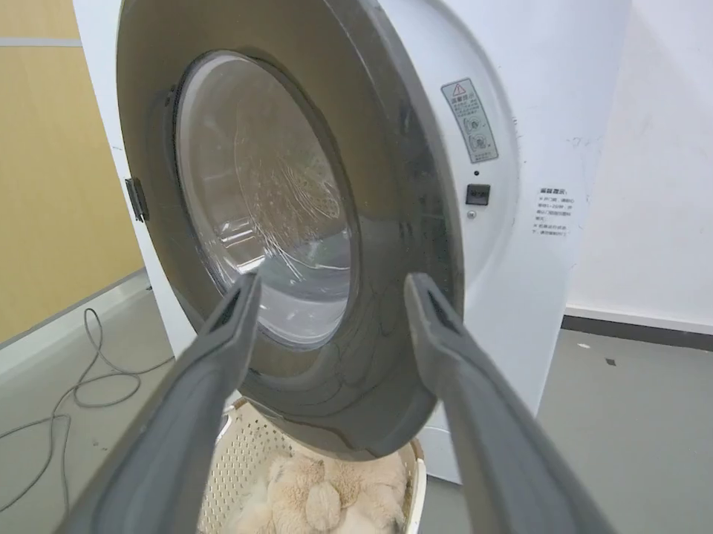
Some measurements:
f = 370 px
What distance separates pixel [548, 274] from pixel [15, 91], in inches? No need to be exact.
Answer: 46 in
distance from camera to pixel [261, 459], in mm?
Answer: 609 mm
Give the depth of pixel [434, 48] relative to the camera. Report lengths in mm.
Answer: 342 mm
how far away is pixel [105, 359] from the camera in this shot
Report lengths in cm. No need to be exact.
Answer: 91 cm
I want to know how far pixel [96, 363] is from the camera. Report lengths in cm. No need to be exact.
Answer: 90 cm
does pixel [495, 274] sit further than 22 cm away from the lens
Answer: yes
